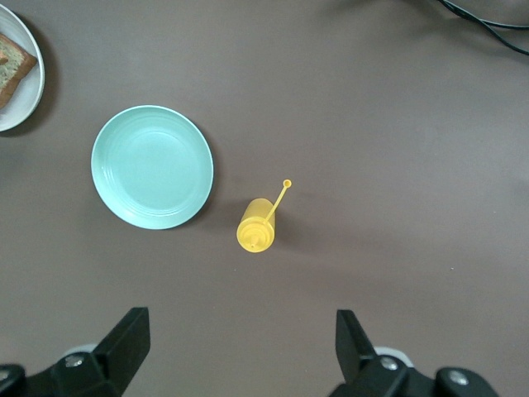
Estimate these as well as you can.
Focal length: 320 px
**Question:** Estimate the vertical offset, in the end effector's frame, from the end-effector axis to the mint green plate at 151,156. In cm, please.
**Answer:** 8.8 up

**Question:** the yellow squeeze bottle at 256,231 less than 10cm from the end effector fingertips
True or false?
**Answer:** false

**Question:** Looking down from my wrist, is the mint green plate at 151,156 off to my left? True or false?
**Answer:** true

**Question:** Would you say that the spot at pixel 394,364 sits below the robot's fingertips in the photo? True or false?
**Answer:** true

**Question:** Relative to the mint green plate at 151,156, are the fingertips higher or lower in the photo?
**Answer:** lower

